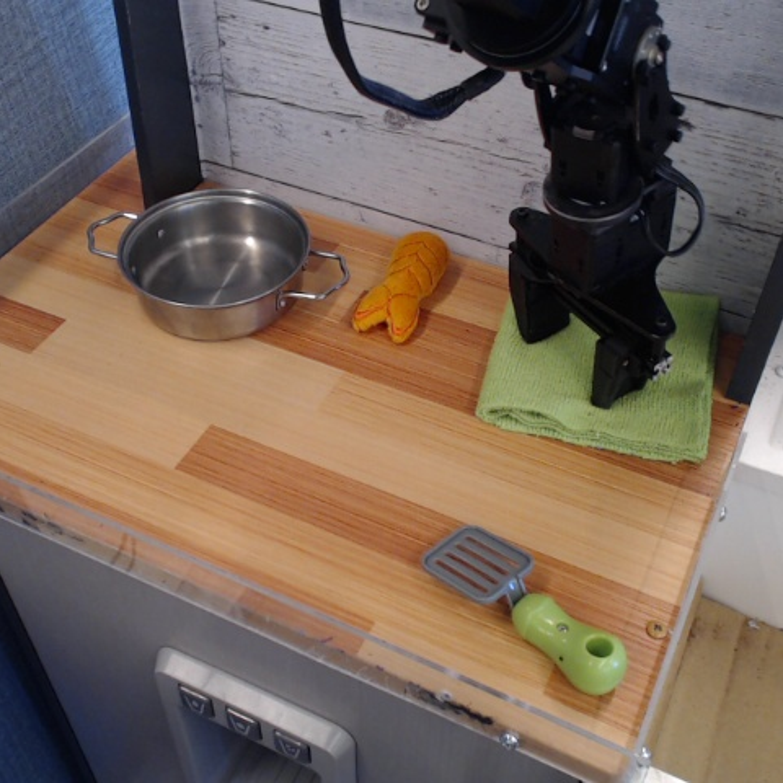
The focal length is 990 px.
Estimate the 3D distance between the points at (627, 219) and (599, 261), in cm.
2.1
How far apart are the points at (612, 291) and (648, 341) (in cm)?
2.7
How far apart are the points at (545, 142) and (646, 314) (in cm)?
8.3
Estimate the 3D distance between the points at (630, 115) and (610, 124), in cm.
1.0
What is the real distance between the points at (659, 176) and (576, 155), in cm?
4.4
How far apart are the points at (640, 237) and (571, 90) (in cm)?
6.8
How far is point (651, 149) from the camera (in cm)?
38.5
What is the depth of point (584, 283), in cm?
42.7
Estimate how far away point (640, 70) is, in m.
0.348
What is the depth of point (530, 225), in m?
0.464
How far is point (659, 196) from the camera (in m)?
0.413
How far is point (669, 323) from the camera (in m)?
0.412
